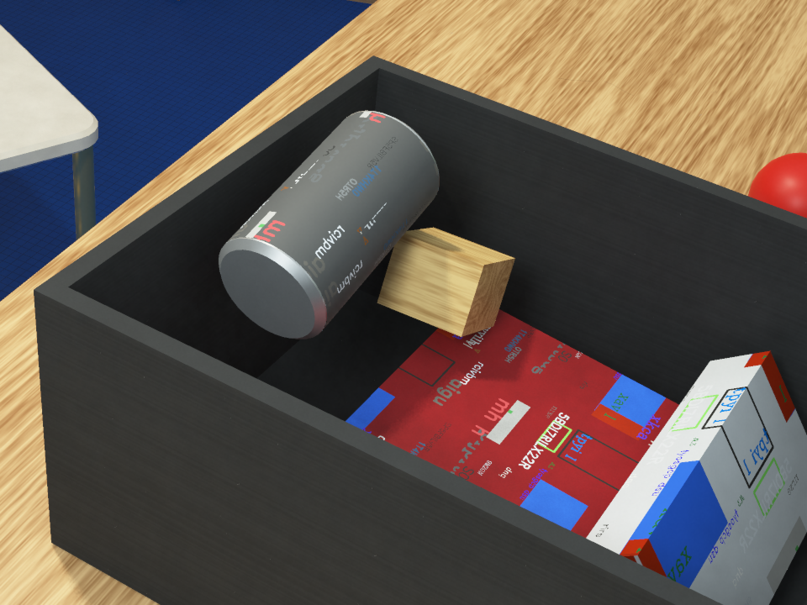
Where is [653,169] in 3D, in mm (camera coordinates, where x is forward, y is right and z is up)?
(810, 140, 75)

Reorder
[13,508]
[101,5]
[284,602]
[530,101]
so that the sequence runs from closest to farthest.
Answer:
[284,602]
[13,508]
[530,101]
[101,5]

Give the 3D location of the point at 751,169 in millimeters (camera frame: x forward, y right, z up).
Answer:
(1157, 278, 106)

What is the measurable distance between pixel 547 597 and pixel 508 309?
342mm

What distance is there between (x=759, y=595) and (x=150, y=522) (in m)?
0.313

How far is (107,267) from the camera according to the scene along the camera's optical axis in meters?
0.696

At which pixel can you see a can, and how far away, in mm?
(329, 225), 727 mm

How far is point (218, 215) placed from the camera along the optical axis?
770mm

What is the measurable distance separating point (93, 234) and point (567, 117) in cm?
41.4

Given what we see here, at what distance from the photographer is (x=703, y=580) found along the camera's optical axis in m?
0.709

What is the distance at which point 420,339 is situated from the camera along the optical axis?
936 mm

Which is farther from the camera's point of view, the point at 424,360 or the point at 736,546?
the point at 424,360

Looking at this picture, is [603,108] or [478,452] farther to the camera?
[603,108]

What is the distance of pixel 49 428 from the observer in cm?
72.0

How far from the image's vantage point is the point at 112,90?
2885 mm

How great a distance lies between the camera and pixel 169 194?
1047 millimetres

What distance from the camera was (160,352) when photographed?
2.112 ft

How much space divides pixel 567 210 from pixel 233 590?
30.2cm
